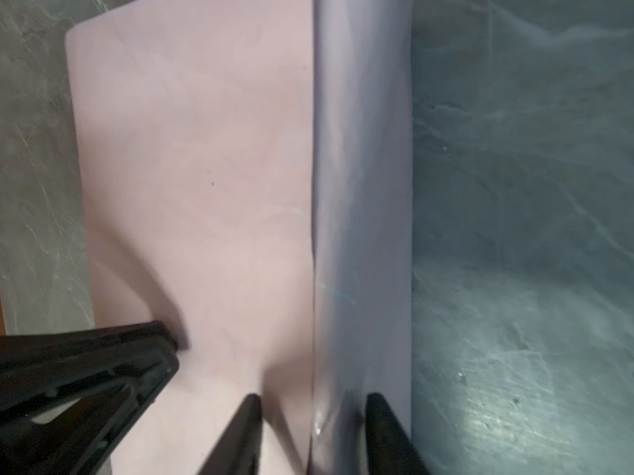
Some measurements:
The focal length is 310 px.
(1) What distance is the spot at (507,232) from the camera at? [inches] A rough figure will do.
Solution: 5 inches
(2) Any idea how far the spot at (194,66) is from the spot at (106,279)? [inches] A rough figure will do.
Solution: 4 inches
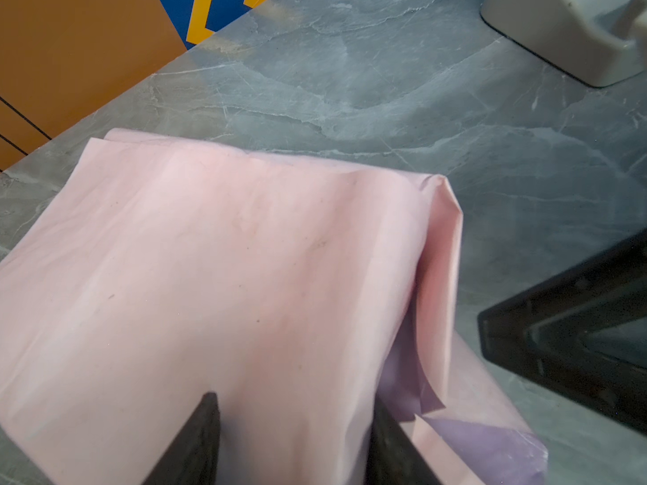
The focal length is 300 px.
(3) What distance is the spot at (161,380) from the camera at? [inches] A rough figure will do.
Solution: 4 inches
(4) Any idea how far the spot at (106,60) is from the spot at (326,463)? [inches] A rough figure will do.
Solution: 17 inches
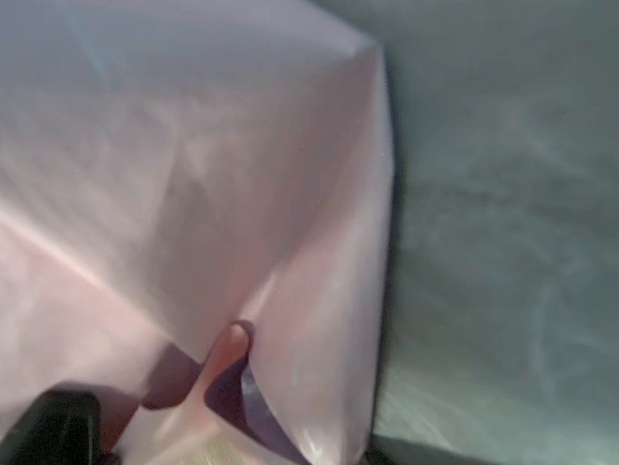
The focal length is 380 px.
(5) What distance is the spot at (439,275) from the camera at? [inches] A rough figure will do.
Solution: 3 inches
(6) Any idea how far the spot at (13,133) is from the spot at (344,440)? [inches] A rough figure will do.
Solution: 3 inches
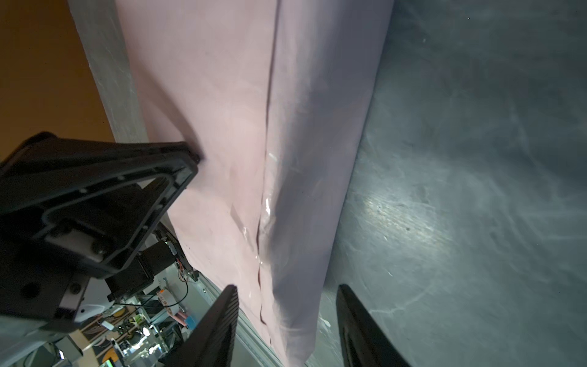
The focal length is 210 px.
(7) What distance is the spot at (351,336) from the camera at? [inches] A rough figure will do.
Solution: 3 inches
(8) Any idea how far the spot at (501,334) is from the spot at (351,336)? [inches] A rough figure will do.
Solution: 5 inches
